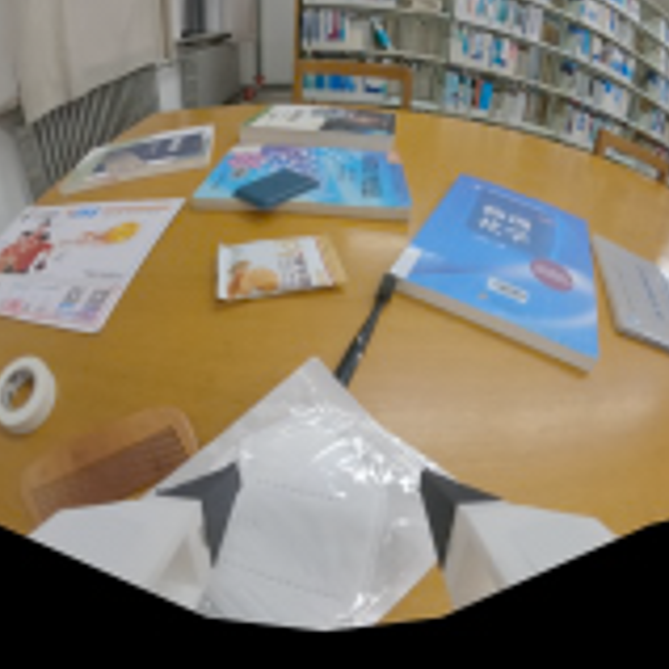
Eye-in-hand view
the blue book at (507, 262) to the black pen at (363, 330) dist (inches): 6.9
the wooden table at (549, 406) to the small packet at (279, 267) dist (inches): 9.7
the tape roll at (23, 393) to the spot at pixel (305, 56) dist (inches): 95.6
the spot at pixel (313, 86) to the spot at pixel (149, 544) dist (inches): 96.5
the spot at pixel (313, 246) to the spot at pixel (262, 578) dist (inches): 10.9
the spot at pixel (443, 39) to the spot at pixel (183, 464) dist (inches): 97.9
